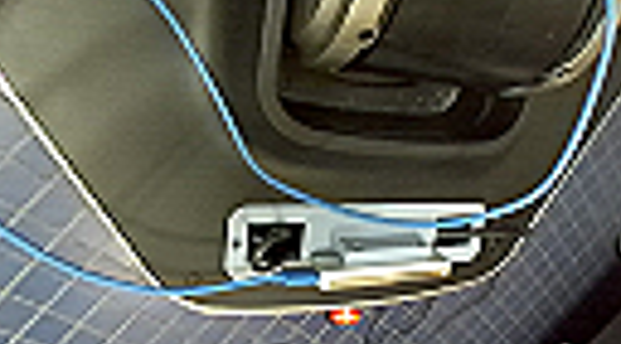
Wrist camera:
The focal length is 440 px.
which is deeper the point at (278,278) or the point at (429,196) The point at (429,196).
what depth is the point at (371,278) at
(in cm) 29.8 cm.
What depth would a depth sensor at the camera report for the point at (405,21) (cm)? 20.4 cm.
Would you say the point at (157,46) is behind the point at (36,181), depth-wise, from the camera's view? No.
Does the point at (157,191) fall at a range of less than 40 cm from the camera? Yes.
